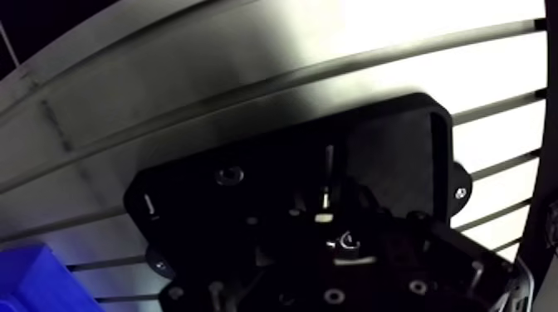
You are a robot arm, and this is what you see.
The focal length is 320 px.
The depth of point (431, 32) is 14.6 cm.
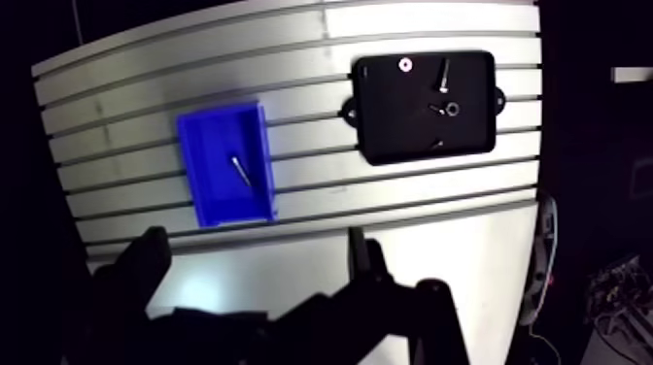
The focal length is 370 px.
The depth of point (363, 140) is 50.4 cm.
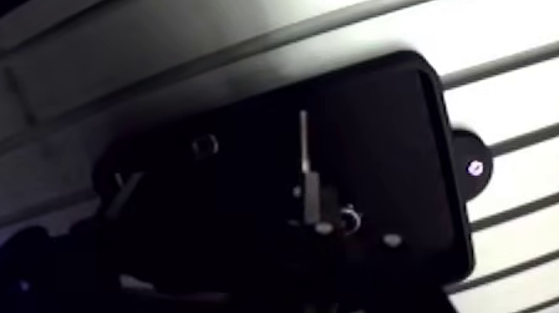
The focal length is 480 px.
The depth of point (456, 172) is 24.6 cm.
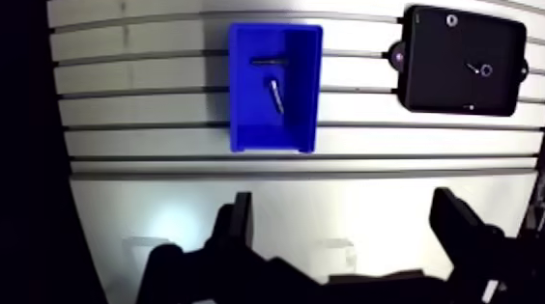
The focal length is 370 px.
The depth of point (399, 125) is 51.9 cm.
